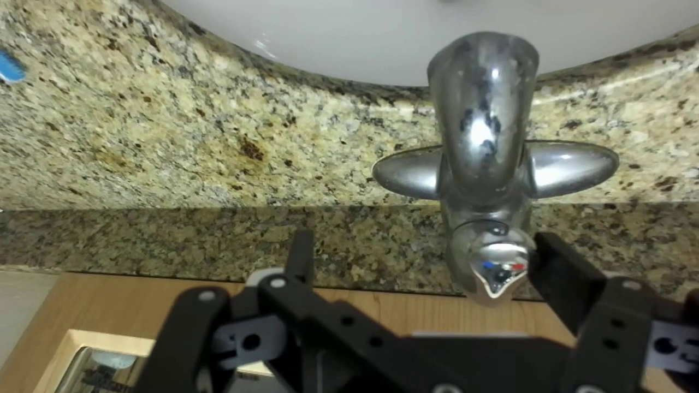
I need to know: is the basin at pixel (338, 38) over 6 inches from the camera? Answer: yep
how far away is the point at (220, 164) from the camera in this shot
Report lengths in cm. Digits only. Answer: 34.0
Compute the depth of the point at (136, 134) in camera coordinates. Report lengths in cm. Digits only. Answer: 32.8
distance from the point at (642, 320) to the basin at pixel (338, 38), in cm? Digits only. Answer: 20.5
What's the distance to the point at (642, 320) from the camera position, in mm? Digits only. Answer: 93
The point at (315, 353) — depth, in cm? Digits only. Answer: 9.5
